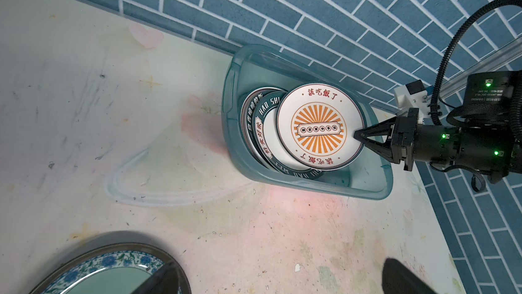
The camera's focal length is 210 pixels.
Question: If I wanted my jaws lined up with the sunburst plate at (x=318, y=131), how far would I slide sideways?
Answer: Approximately 0.071 m to the right.

Question: how far ahead along the gripper direction is the sunburst plate
Answer: 0.299 m forward.

